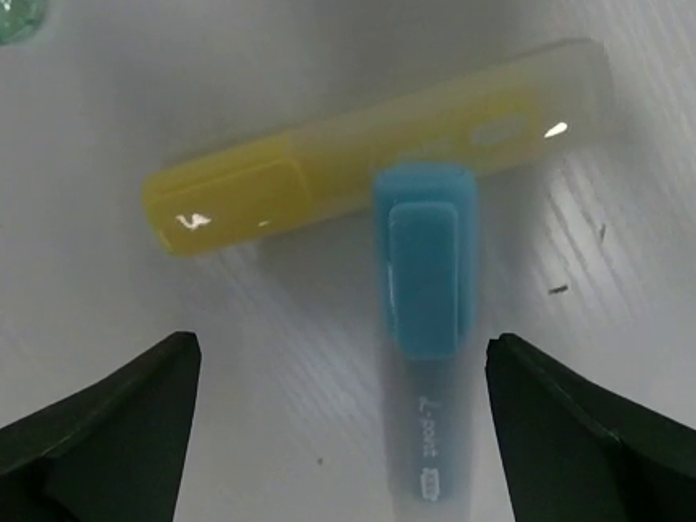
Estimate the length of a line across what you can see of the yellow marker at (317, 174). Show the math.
True size: about 11.8 cm
Opposite edges: (153, 227), (608, 82)
Size in the image = sqrt((608 - 153)^2 + (227 - 82)^2) = 478 px
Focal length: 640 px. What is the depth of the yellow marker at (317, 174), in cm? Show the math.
Depth = focal length * true size / size in the image = 640 * 11.8 / 478 = 15.8 cm
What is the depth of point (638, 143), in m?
0.154
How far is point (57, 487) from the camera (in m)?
0.077
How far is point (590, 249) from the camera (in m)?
0.164
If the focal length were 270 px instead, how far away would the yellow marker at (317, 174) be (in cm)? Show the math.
Depth = focal length * true size / size in the image = 270 * 11.8 / 478 = 6.7 cm
